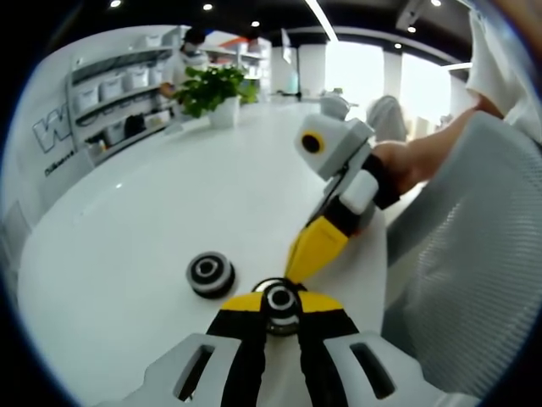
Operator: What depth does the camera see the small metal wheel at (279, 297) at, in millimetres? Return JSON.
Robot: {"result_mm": 121}
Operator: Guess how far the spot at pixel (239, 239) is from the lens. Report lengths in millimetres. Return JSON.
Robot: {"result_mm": 195}
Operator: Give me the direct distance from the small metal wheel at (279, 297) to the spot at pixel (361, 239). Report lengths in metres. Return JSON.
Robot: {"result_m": 0.118}
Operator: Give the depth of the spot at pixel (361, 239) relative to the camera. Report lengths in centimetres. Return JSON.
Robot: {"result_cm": 18.7}
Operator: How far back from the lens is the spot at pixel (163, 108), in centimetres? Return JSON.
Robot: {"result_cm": 210.5}
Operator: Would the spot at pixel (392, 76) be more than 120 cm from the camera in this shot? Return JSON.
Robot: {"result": true}
